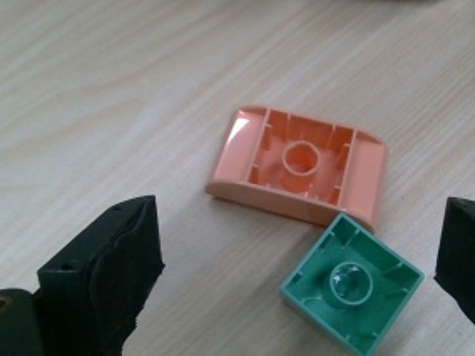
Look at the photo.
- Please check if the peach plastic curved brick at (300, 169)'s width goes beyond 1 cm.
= Yes.
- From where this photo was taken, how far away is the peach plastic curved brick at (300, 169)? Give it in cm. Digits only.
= 13.0
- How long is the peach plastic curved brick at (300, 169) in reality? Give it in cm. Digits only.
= 5.7
